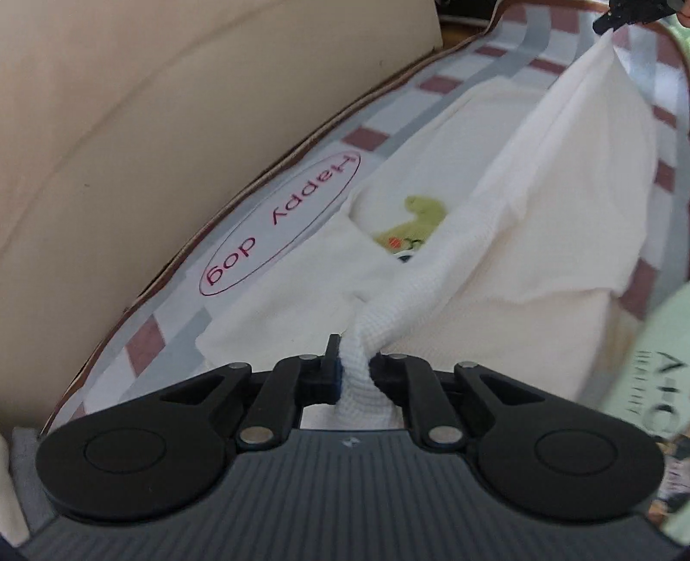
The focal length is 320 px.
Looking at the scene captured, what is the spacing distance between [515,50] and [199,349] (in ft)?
2.501

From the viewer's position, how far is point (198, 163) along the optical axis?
39.0 centimetres

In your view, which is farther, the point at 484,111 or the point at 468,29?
the point at 468,29

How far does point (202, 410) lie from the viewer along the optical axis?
67 millimetres

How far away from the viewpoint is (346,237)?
336 millimetres

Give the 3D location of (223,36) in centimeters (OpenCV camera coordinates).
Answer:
(-15.5, -29.8, 30.6)

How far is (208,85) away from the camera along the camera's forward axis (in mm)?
335

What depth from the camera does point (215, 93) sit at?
0.349 meters

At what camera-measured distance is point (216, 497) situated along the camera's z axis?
0.043m

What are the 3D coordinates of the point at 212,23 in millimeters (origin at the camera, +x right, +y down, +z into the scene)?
(-164, -306, 285)

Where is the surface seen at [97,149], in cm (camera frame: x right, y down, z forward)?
(-29.4, -14.7, 27.9)

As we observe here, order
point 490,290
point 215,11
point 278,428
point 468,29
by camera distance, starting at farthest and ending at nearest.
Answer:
point 468,29
point 215,11
point 490,290
point 278,428

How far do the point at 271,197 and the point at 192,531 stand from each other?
0.429 meters

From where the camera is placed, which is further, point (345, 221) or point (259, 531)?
point (345, 221)

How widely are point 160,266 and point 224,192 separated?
144mm

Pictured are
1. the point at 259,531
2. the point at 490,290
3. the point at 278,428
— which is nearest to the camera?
the point at 259,531

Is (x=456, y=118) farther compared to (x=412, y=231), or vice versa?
(x=456, y=118)

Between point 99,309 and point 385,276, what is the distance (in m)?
0.410

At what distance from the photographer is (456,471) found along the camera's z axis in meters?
0.050

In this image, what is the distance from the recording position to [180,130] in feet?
1.134

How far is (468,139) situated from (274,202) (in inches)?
10.74

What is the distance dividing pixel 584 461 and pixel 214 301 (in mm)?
382

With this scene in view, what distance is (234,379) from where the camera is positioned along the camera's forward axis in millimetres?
87
